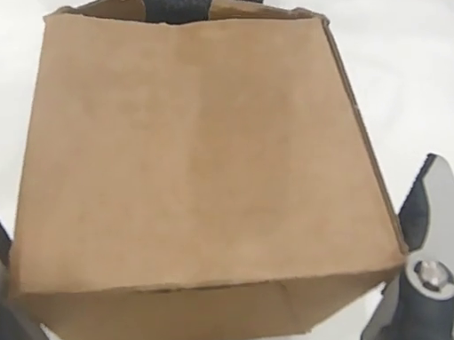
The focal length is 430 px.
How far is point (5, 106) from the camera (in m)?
0.199
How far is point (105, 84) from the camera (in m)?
0.106
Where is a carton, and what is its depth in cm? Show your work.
Position in the image: (190, 87)
Edges: (20, 185), (376, 159)
Size in the image = sqrt((376 - 20)^2 + (185 - 159)^2) = 357 px
Real size: about 8.0 cm
Distance = focal length * real size / size in the image = 430 * 8.0 / 357 = 9.6 cm
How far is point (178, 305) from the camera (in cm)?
9.0
